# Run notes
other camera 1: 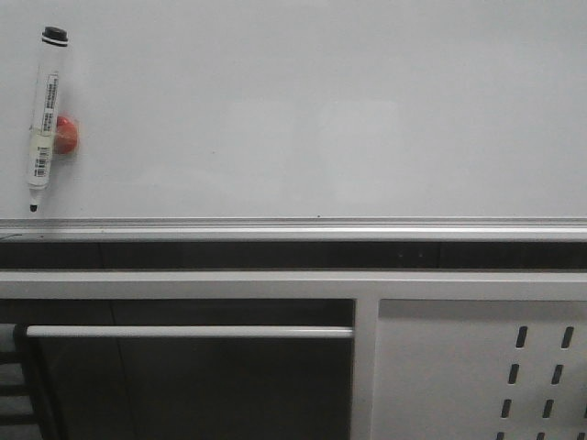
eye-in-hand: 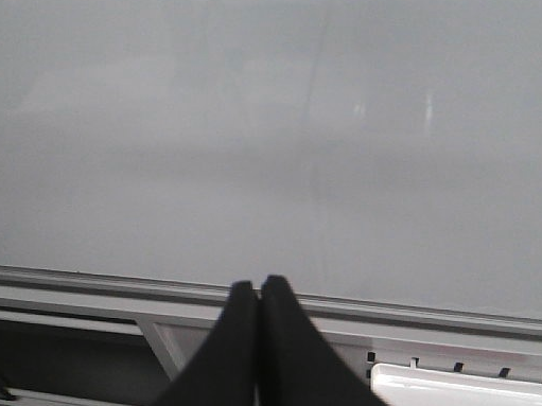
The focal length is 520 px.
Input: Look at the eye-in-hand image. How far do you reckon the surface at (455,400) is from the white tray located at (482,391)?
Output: Somewhere around 2.7 cm.
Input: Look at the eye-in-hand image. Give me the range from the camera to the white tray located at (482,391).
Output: The camera is 50.2 cm from the white tray located at (482,391).
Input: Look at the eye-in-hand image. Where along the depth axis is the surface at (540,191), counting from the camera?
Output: Approximately 30.2 cm.
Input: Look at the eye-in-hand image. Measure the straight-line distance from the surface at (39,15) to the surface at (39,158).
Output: Looks like 11.4 cm.
